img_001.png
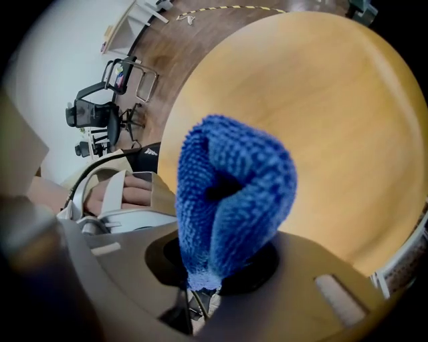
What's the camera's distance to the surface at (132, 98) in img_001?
1236 mm

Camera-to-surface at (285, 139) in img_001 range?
106 mm

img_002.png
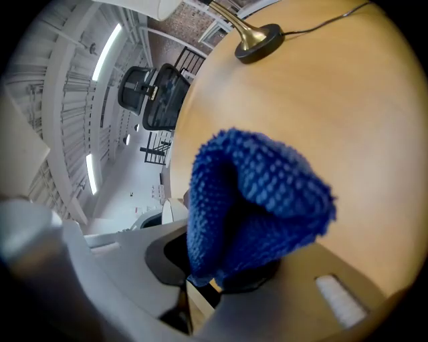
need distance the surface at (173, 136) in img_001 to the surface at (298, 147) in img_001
200 mm

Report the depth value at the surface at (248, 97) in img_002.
156 mm

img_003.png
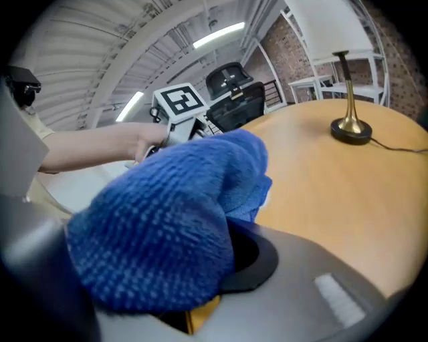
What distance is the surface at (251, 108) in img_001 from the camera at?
113 mm

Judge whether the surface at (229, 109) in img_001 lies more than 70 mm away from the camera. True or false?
true

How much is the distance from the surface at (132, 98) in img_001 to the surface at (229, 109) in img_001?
2128 mm

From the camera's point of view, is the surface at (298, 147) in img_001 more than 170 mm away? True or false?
false

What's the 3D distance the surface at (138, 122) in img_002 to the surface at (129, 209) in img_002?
3282 mm

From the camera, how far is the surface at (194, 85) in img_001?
135 mm

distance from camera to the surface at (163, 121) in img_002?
705 mm

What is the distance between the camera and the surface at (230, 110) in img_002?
194 mm

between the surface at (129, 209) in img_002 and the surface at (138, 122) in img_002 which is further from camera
the surface at (138, 122) in img_002

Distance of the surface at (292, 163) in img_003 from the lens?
209 mm

